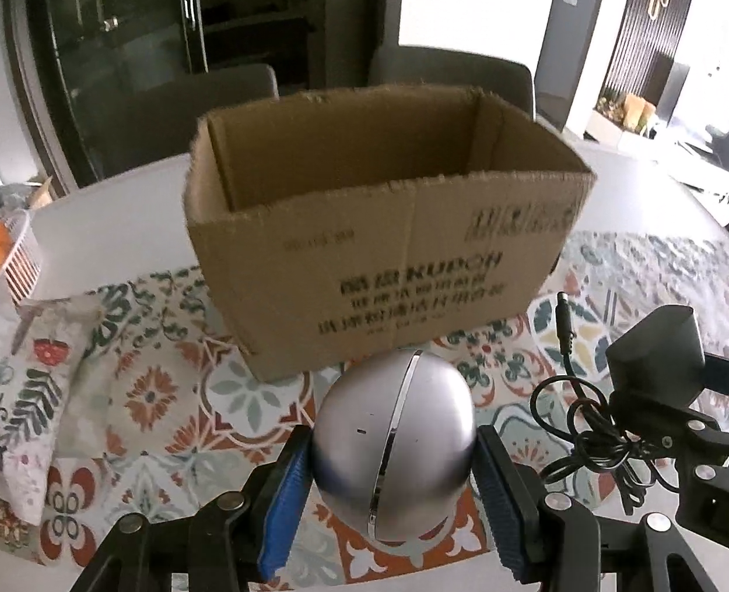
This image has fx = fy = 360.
> quick q: pixel column 473, row 184 farther from cam than pixel column 462, row 92? Write 1 for yes and 0 for no.
0
> Given 4 cm, is pixel column 207, row 527 nearer the camera than that? Write 1 for yes and 0 for no.
0
> Range to pixel column 184, row 357? (in cm) Leave out the unit.
27.1
> For my depth test, please say which of pixel column 487, row 169 and pixel column 263, row 408 is the farther object.
pixel column 487, row 169
> For this image, determine the depth of pixel column 446, row 522. (in cm) Leave out the unit.
19.0
